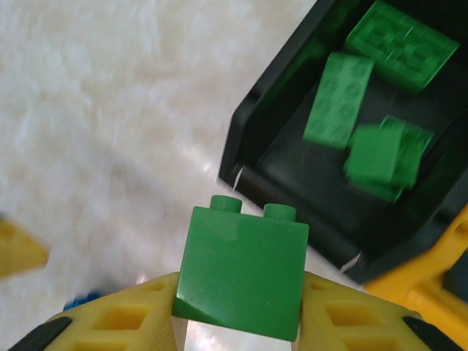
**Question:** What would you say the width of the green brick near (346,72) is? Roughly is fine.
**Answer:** 3 cm

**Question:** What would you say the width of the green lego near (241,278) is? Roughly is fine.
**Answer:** 3 cm

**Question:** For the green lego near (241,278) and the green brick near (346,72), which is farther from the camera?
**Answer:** the green brick

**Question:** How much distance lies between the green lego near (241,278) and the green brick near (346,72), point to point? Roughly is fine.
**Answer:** 18 cm

